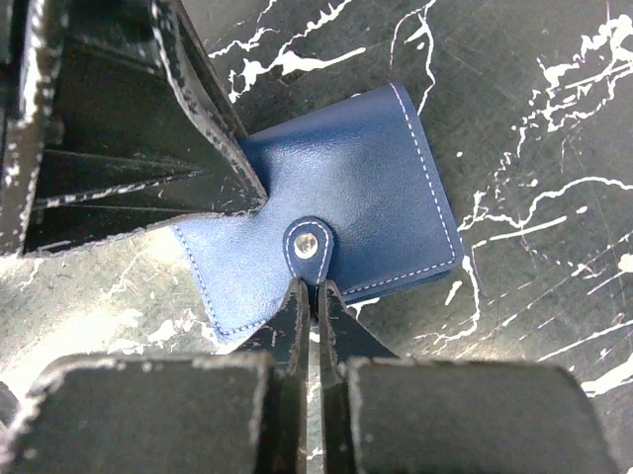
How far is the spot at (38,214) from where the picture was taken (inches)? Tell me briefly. The distance from the camera to the spot at (38,214) is 3.8 in.
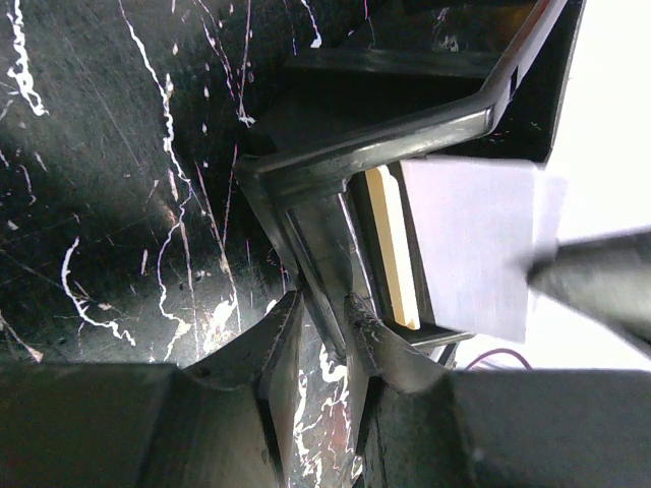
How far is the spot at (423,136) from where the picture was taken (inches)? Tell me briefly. The distance from the camera to the spot at (423,136) is 3.8 in.
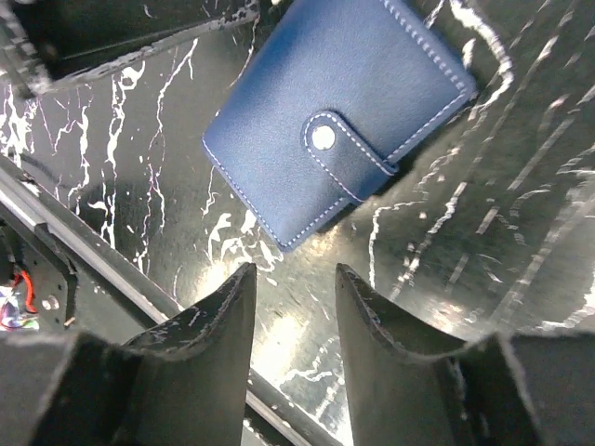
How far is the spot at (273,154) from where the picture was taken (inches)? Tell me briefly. The distance from the camera to the spot at (273,154) is 6.4 in.
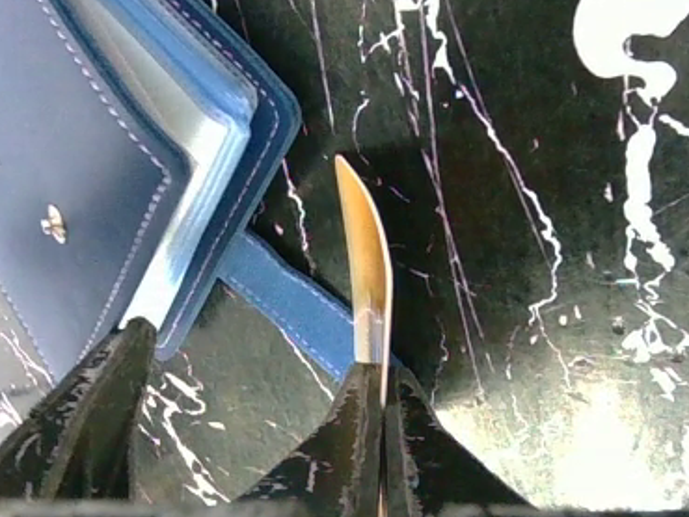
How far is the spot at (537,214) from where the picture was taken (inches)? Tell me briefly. The distance from the camera to the spot at (537,214) is 5.2 in.
